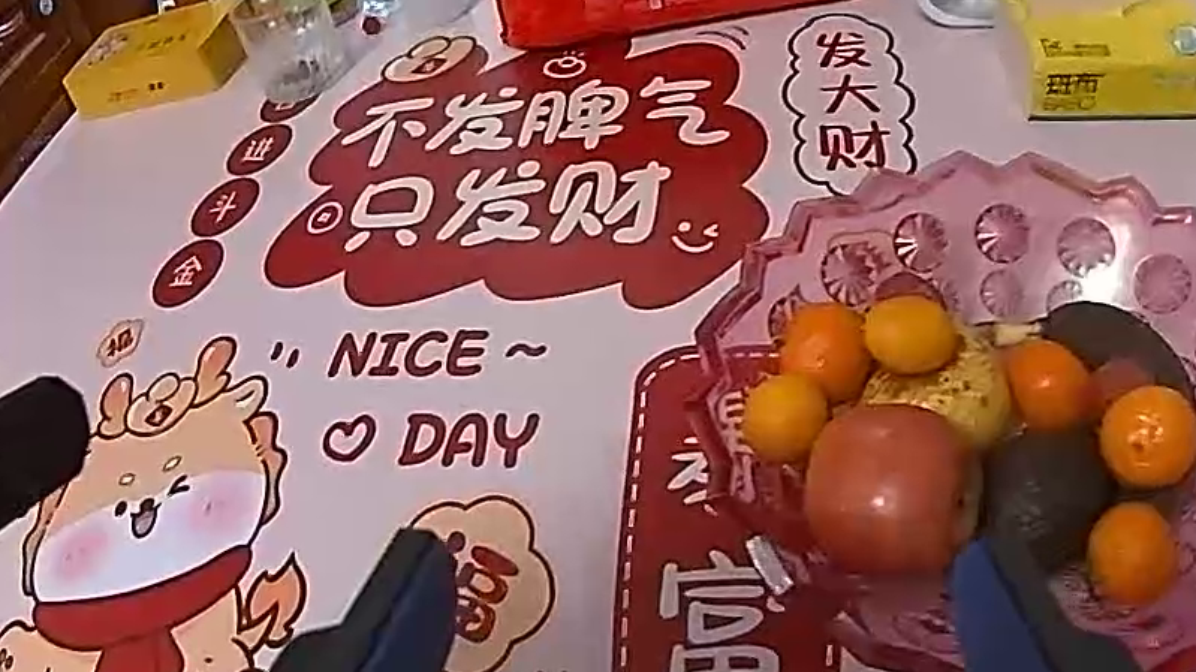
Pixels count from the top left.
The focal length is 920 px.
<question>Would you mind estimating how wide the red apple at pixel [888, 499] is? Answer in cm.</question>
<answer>about 6 cm</answer>
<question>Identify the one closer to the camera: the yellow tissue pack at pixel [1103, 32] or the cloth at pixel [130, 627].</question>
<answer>the cloth</answer>
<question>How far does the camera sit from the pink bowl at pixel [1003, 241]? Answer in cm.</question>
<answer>about 43 cm</answer>
